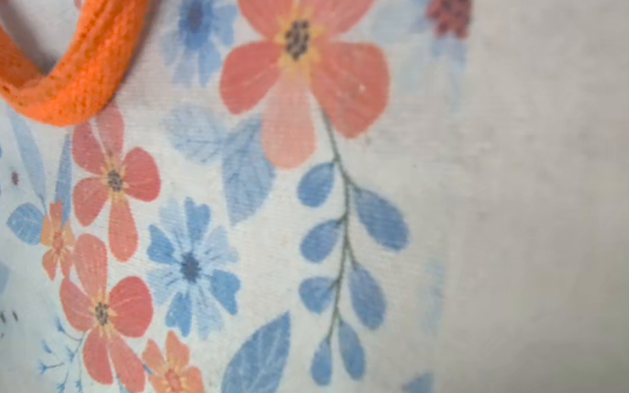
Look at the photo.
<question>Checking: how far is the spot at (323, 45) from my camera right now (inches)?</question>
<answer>approximately 3.2 in</answer>
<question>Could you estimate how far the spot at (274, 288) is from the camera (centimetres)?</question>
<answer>approximately 10.1 cm</answer>
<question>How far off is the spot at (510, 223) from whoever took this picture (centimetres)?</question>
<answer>approximately 6.7 cm</answer>
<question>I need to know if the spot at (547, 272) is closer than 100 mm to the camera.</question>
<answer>yes</answer>
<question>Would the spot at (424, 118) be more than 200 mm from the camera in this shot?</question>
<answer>no</answer>
